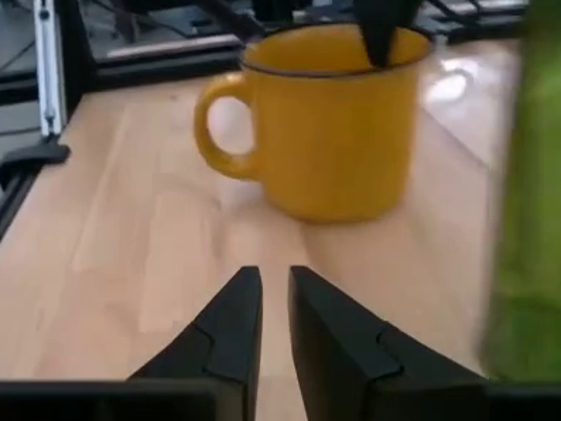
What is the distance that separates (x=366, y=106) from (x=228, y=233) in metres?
0.109

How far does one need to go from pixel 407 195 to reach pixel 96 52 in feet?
1.340

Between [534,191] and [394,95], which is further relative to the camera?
[394,95]

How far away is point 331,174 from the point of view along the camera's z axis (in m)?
0.262

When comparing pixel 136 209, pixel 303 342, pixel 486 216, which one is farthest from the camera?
pixel 136 209

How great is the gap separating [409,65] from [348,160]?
0.057m

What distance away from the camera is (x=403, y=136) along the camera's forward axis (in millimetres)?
263

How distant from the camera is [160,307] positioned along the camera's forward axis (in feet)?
0.762

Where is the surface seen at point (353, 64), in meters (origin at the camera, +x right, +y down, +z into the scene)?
(0.047, -0.095, 0.304)

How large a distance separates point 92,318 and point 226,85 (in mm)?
152

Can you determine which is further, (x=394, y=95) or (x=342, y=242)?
(x=342, y=242)

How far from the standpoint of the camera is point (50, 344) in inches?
8.45

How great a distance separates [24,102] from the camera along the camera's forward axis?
0.499 m

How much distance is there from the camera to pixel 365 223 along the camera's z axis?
281mm

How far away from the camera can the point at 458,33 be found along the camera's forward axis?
55.0 cm

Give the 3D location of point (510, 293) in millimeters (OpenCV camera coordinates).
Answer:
(77, 28, 162)

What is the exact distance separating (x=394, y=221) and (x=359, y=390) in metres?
0.224

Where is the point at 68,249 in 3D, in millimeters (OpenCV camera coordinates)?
(-132, 24, 275)

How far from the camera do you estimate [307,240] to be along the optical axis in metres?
0.271

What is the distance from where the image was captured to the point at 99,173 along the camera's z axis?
0.353 meters

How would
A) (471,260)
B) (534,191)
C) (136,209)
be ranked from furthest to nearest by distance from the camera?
(136,209) > (471,260) > (534,191)

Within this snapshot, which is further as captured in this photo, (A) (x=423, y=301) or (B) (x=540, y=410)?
(A) (x=423, y=301)

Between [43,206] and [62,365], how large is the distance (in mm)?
152
